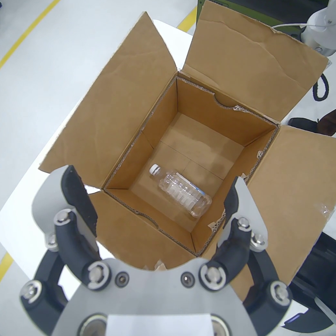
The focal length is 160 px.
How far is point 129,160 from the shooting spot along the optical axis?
35.2 centimetres

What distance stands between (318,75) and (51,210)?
383 mm

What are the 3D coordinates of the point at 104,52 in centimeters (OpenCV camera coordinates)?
(-55.4, -101.2, 128.8)

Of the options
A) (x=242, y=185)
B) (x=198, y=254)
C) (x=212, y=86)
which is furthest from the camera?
(x=212, y=86)

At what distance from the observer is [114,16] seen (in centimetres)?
134.4

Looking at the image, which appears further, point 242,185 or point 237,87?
point 237,87

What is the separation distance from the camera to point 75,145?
0.793 ft

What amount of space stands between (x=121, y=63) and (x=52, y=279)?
286 mm

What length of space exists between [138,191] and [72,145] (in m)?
0.255

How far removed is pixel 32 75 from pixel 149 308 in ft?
6.620

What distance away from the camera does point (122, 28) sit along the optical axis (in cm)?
131.4

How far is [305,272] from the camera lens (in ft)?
2.006

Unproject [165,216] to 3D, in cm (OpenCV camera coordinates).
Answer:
(-0.8, 13.7, 43.6)

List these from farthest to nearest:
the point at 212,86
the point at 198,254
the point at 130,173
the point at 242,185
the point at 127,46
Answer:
the point at 130,173 → the point at 212,86 → the point at 198,254 → the point at 127,46 → the point at 242,185

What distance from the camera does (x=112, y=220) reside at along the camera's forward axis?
0.238 meters

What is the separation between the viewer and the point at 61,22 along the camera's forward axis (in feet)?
4.537

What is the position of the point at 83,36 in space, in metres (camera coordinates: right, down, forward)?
(-0.782, -1.223, 1.332)

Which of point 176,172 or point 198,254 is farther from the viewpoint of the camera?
point 176,172

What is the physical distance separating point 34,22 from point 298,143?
8.263 feet

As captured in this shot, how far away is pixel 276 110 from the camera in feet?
0.969

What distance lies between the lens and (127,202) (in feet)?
1.093

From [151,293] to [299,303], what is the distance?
92.9 cm

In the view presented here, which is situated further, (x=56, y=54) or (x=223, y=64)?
(x=56, y=54)
